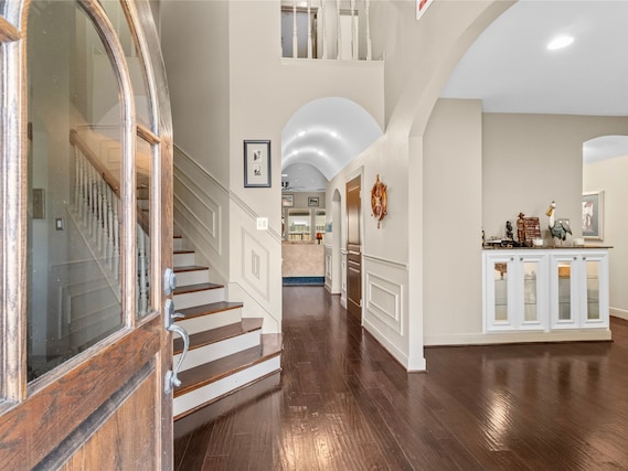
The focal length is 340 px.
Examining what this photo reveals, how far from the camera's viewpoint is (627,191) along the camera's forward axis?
16.6ft

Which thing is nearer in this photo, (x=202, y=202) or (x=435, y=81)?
(x=435, y=81)

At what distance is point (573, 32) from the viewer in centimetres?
256

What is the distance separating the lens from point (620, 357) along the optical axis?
3.52 meters

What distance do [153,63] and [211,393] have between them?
2.15 m

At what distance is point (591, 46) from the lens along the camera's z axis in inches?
109

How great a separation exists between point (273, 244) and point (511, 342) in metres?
2.85

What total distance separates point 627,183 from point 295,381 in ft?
18.0

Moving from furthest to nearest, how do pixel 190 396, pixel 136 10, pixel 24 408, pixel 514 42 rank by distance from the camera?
1. pixel 514 42
2. pixel 190 396
3. pixel 136 10
4. pixel 24 408

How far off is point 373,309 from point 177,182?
2.67 m

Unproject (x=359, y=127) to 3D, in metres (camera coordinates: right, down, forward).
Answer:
(0.53, -1.29, 4.11)

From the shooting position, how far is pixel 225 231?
3325 millimetres

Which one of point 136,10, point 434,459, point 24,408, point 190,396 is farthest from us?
point 190,396

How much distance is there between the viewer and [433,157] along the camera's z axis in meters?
3.72

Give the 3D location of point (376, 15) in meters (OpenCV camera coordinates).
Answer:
(0.69, -2.45, 3.84)

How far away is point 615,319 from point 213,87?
617cm

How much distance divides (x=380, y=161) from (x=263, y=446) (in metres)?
3.01

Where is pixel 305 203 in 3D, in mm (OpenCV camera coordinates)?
(-258, -882, 9412)

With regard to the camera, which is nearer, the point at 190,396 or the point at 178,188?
the point at 190,396

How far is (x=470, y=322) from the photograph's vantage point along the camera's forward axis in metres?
3.79

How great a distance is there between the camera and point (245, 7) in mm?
3313

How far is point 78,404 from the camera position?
1.97ft

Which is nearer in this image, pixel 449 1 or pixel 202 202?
pixel 449 1
